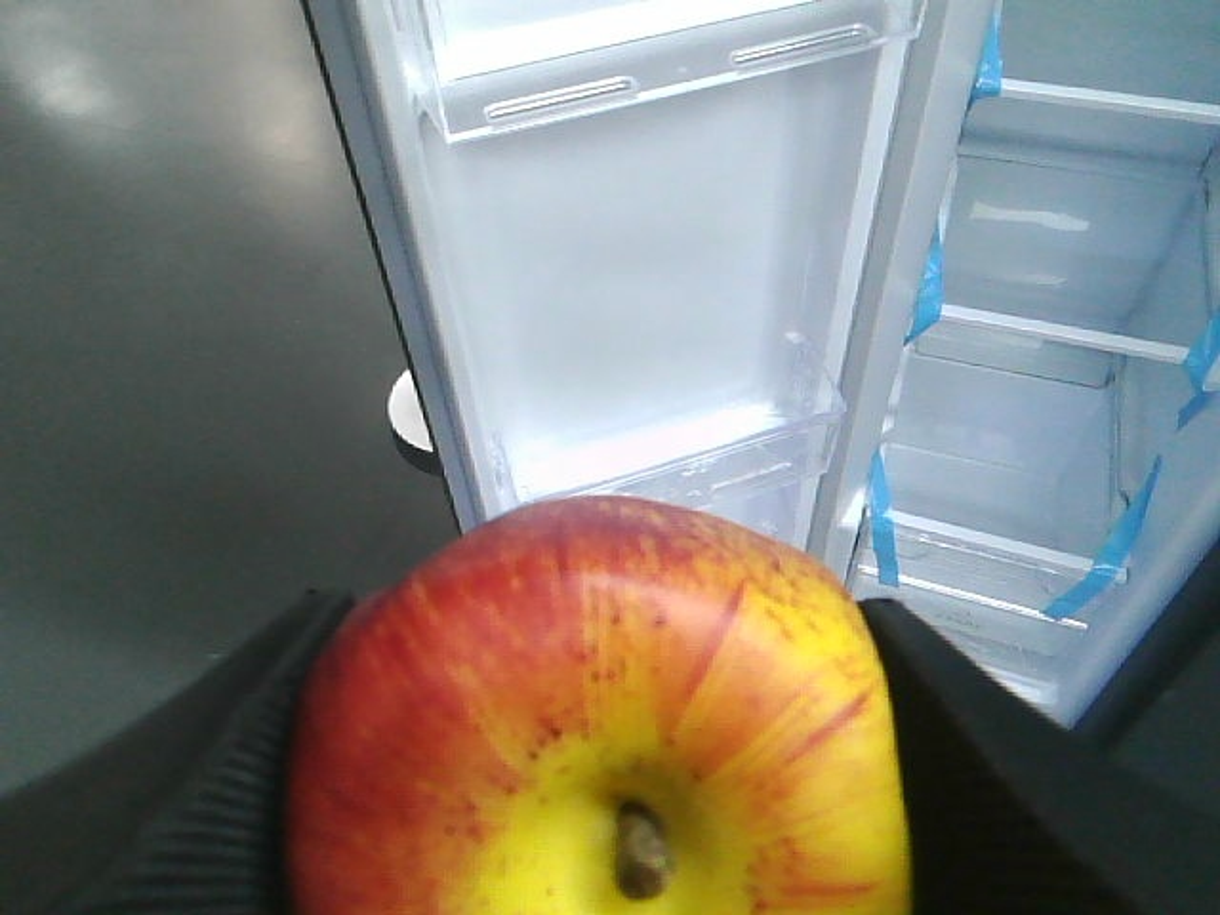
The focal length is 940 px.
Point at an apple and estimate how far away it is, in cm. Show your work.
Location: (616, 706)
Edges: (298, 705), (889, 705)
Span in the image = 889 - 298 = 591 px
True span: about 5.9 cm
Depth = focal length * true span / span in the image = 940 * 5.9 / 591 = 9.4 cm
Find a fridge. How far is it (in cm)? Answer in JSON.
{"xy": [849, 277], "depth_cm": 71.8}
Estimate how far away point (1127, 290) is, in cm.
129.0
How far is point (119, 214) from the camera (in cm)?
235.6
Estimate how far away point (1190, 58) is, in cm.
105.8
